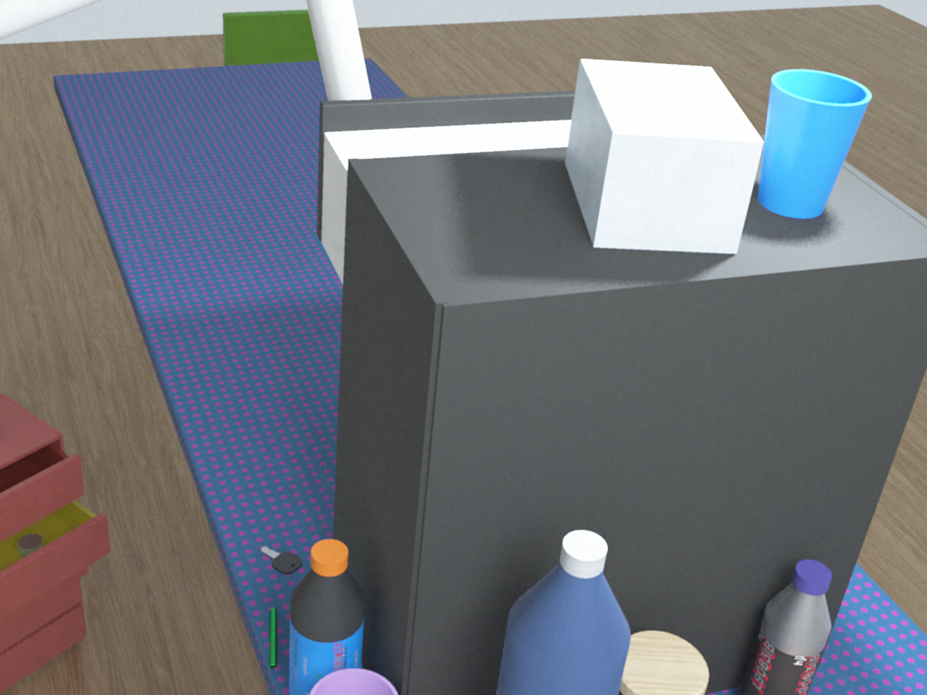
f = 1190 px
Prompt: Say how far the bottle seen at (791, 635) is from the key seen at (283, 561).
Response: Approximately 20 inches

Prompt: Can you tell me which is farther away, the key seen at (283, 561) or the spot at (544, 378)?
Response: The key seen at (283, 561)

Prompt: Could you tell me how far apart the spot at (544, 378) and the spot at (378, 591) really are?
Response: Approximately 11 inches

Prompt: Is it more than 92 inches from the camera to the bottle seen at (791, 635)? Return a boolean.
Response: False

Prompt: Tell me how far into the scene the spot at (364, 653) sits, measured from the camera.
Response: Approximately 43 inches

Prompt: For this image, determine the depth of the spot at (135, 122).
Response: Approximately 83 inches

